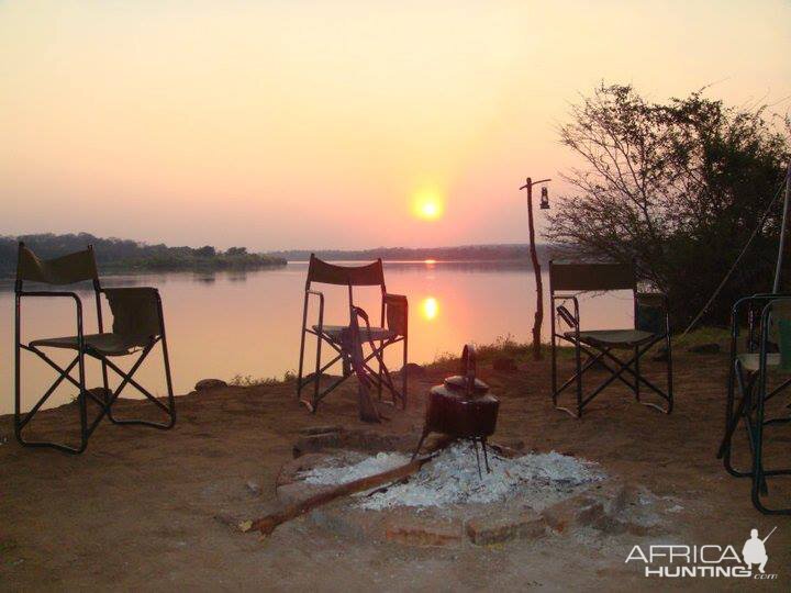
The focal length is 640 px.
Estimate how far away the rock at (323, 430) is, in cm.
313.3
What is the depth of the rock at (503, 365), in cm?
568.0
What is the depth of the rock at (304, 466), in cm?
256.4
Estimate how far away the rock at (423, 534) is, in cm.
200.8
